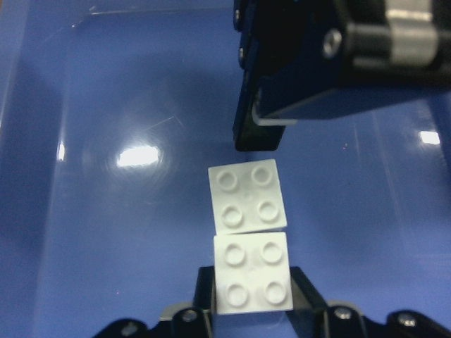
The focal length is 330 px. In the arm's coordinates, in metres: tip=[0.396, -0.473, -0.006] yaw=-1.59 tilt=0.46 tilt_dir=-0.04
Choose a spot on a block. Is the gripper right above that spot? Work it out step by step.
Block: at (252, 279)
Going straight down, the gripper lands at: (251, 286)
Error right in the picture ≈ -0.001 m
Error up in the picture ≈ 0.003 m
Picture right, in the arm's axes = (cos(yaw), sin(yaw)) = (cos(-1.59), sin(-1.59)) = (-0.019, -1.000)
Picture up, in the arm's axes = (-sin(yaw), cos(yaw)) = (1.000, -0.019)
Move = error right × picture right + error up × picture up = -0.001 × (-0.019, -1.000) + 0.003 × (1.000, -0.019) = (0.003, 0.001) m
New position = tip + move = (0.396, -0.473) + (0.003, 0.001) = (0.399, -0.472) m
Length of the move = √(0.003² + 0.001²) = 0.003 m
Lined up (within 0.02 m)? 0.003 < 0.02, so yes
